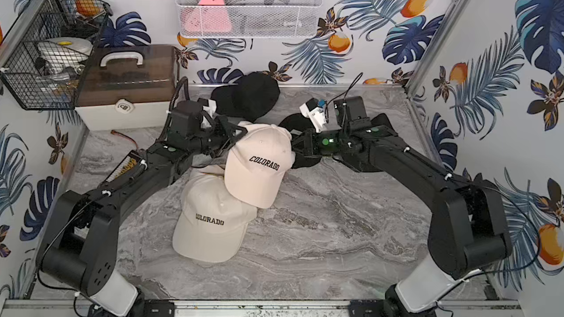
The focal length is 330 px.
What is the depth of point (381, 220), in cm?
91.5
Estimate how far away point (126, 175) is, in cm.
55.6
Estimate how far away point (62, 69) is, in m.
0.859
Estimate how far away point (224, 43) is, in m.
1.132
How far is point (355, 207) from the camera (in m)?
0.944
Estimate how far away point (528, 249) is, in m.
0.760
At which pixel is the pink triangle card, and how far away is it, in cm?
(210, 16), 90.5 cm
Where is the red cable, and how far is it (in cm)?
(113, 132), 110.5 cm
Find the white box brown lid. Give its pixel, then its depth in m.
(120, 82), 1.126 m
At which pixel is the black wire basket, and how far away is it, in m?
(44, 64), 0.854 m
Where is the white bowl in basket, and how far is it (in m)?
(69, 56), 0.818 m
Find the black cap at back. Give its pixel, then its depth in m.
(248, 98), 1.126 m
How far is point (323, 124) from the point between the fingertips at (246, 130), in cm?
19.5
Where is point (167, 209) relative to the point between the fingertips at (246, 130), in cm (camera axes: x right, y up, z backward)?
-22.2, -22.6, -8.3
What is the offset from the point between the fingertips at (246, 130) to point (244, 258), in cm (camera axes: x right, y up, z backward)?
-0.5, -33.2, 0.0
